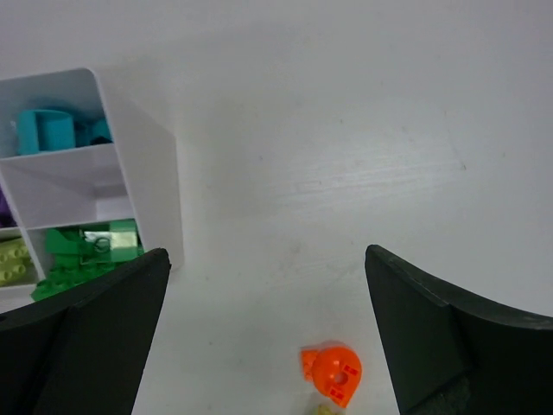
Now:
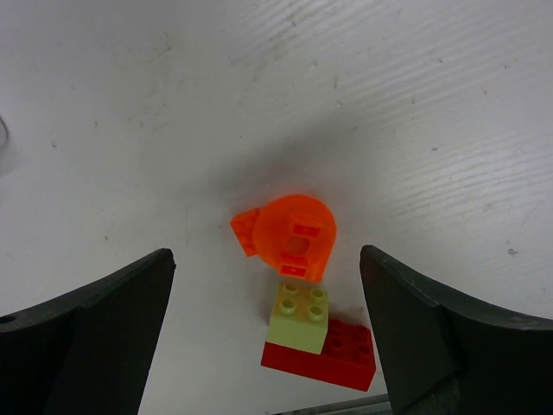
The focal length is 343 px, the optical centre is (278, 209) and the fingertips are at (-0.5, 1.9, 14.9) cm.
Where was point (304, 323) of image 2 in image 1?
out of view
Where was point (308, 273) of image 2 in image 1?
[341, 401]
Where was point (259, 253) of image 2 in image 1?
[315, 379]
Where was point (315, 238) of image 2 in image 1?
[354, 376]
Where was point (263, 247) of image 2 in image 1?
[317, 376]
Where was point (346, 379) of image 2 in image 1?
out of view
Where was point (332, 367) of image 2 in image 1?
out of view
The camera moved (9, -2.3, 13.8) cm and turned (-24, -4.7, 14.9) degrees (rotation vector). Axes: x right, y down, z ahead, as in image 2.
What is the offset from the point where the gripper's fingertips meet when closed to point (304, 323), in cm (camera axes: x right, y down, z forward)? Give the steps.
Same point in image 1: out of view, so can't triangulate
Depth ≈ 18.3 cm
Right of the camera = (x - centre x) × depth / focal length = (304 - 278) × 18.3 / 343 = 1.4 cm
Down from the camera = (y - centre y) × depth / focal length = (323 - 209) × 18.3 / 343 = 6.1 cm
Offset = (right, down, depth) - fingertips = (1.4, 6.1, 18.3) - (-0.5, 1.9, 14.9) = (1.9, 4.2, 3.4) cm
Between the fingers? no
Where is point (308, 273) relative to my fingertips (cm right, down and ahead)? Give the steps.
Same point in image 1: (341, 401)
Lens distortion: small
Corrected for the turn = (341, 401) rotated by (24, 4.7, -14.9) degrees = (387, 221)
Parallax in x = 387 - 308 = 79 px
Pixels from centre = 387 - 278 = 109 px
Depth = (focal length × move right - pixels from centre × move ahead) / parallax = (343 × 9 - 109 × 13.8) / 79 = (3087 - 1504.2) / 79 = 1582.8 / 79 = 20.0 cm
Right of the camera = (x - centre x) × depth / focal length = (308 - 278) × 20.0 / 343 = 1.7 cm
Down from the camera = (y - centre y) × depth / focal length = (273 - 209) × 20.0 / 343 = 3.7 cm
Offset = (right, down, depth) - fingertips = (1.7, 3.7, 20.0) - (-0.5, 1.9, 14.9) = (2.2, 1.8, 5.1) cm
Between the fingers? no
